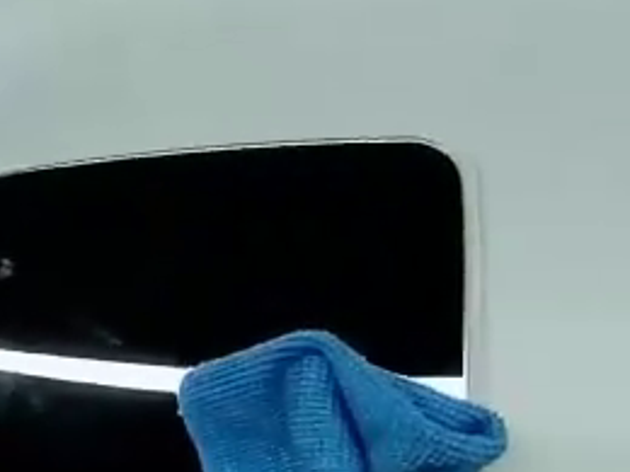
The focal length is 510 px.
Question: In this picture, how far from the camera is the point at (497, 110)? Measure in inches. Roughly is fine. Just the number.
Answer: 7

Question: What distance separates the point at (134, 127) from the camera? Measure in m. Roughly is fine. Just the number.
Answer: 0.21

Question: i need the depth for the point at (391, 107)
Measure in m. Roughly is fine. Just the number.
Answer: 0.19

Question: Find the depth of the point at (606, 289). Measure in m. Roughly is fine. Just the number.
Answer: 0.14

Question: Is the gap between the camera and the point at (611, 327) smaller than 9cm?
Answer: No

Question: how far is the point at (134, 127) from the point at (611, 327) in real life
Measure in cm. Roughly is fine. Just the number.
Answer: 20

